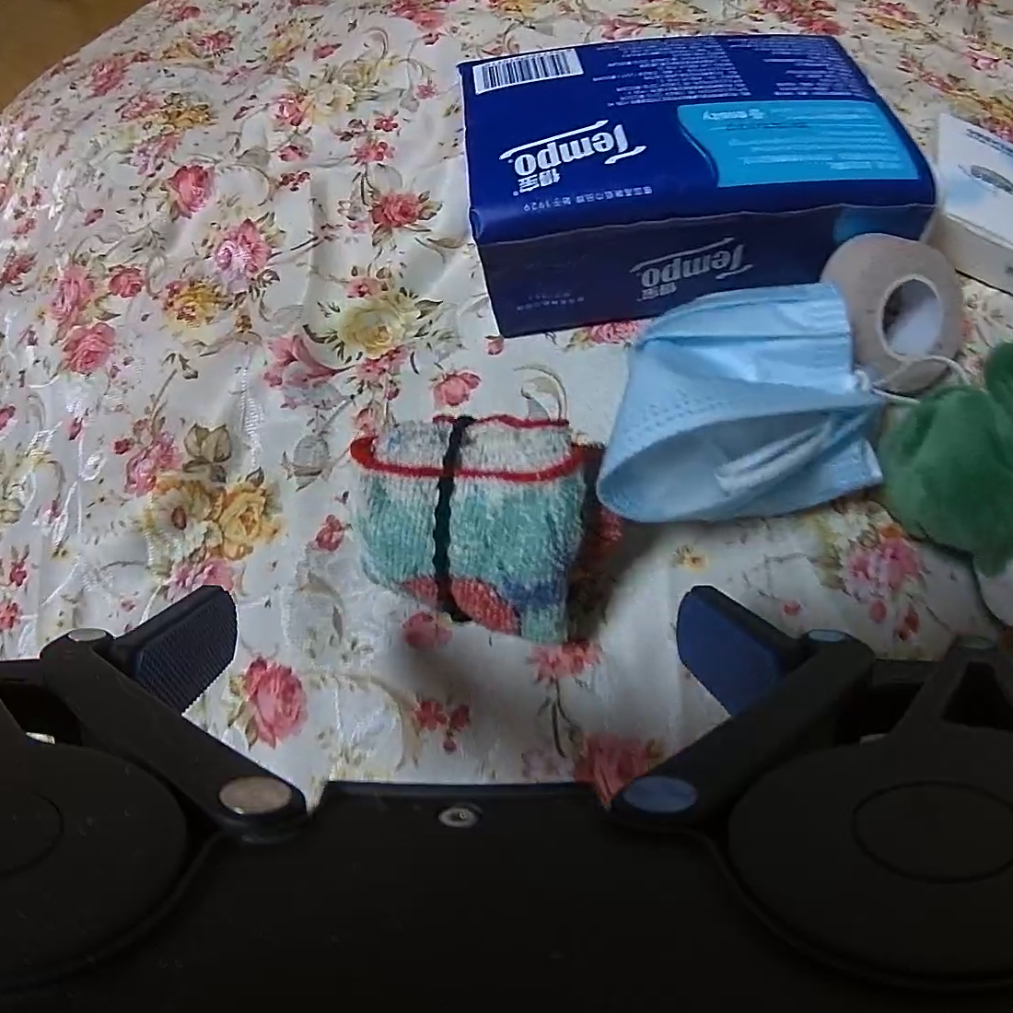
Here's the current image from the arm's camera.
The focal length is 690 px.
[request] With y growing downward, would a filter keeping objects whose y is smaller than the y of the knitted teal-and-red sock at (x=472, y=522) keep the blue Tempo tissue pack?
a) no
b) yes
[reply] b
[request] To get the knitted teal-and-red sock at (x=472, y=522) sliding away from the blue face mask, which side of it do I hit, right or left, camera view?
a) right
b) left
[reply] a
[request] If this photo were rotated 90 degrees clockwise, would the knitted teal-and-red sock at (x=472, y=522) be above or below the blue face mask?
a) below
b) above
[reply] b
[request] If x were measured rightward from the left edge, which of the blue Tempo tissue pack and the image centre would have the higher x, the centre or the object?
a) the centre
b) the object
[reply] b
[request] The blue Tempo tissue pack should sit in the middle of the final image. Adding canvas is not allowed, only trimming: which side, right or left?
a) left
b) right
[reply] a
